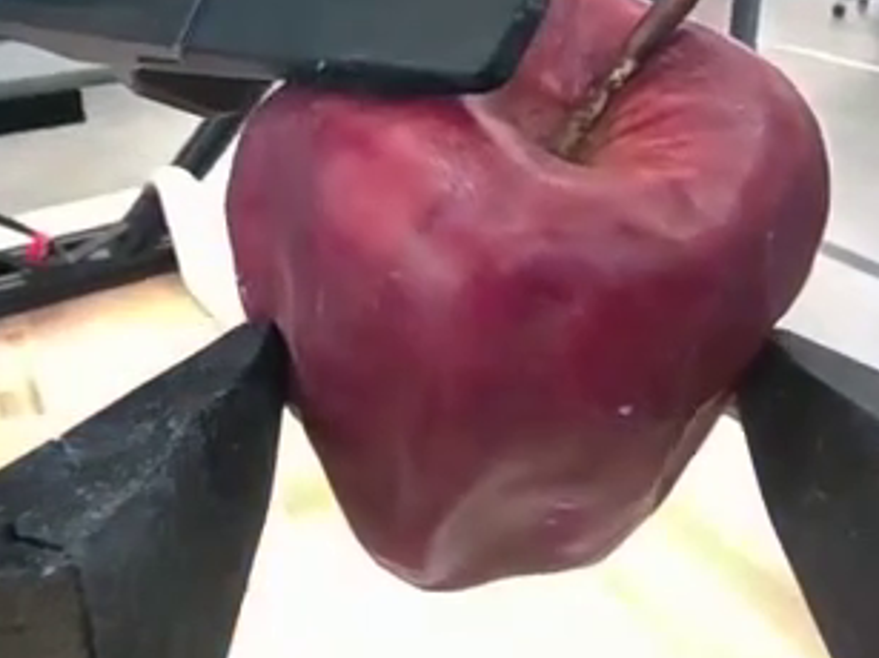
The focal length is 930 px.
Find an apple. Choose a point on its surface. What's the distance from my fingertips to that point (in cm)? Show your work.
Where the fingertips would meet: pixel (515, 363), depth ≈ 11.0 cm
Apple: pixel (525, 290), depth ≈ 8.7 cm
Forward = object depth - fingertip depth = 8.7 - 11.0 = -2.3 cm
Right of the fingertips ≈ -0.1 cm
Down from the fingertips ≈ -1.1 cm
Total distance = sqrt(forward^2 + right^2 + down^2) = sqrt((-2.3)^2 + (-0.1)^2 + (-1.1)^2) = 2.6 cm
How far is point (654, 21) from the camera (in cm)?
10.4
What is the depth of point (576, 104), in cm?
10.3
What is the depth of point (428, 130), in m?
0.099
